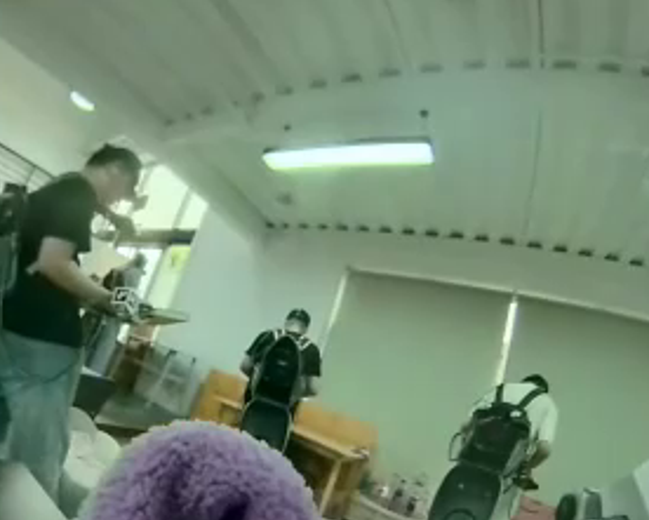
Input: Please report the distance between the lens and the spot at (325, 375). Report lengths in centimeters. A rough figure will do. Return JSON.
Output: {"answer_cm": 384}
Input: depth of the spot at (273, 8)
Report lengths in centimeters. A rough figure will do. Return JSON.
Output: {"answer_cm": 197}
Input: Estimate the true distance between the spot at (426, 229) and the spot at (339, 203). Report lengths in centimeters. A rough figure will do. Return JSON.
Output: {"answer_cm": 92}
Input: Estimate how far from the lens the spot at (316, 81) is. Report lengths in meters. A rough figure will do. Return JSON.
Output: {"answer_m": 2.46}
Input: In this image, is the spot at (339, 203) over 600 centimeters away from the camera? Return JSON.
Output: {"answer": false}
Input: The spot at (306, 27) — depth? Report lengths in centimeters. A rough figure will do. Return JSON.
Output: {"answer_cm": 207}
